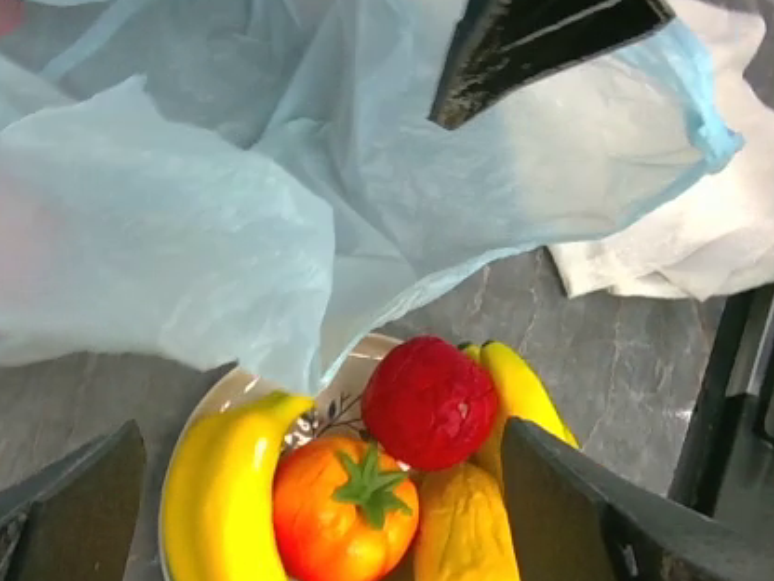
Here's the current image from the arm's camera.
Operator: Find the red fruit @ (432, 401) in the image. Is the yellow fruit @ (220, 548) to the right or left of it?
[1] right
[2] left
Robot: 2
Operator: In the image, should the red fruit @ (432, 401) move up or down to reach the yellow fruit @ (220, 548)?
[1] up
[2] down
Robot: 2
